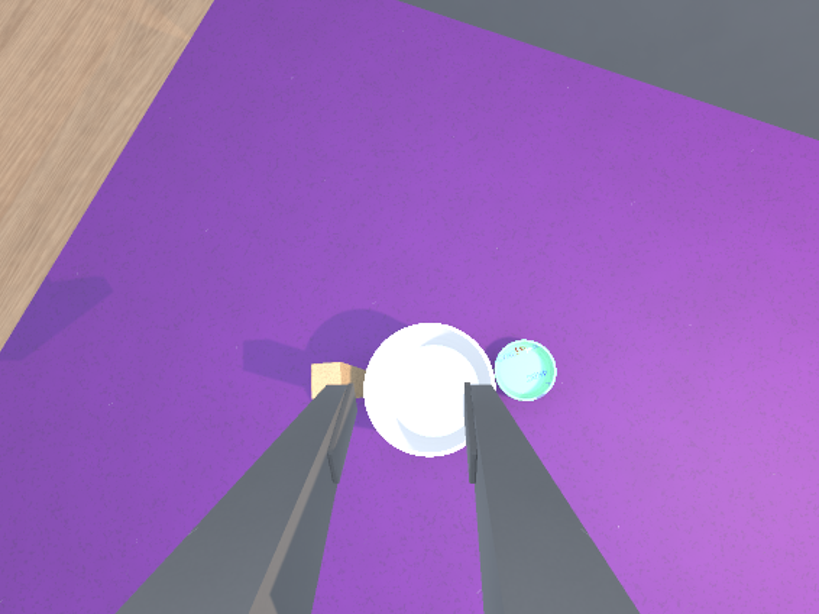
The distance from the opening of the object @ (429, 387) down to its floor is 79 millimetres.
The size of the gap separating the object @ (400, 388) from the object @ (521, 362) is 14 millimetres.
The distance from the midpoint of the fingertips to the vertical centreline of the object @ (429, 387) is 12 millimetres.
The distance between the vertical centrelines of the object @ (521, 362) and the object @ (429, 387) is 101 millimetres.
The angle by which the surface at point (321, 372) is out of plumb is 90°.
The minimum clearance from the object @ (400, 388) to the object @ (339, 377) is 16 millimetres.
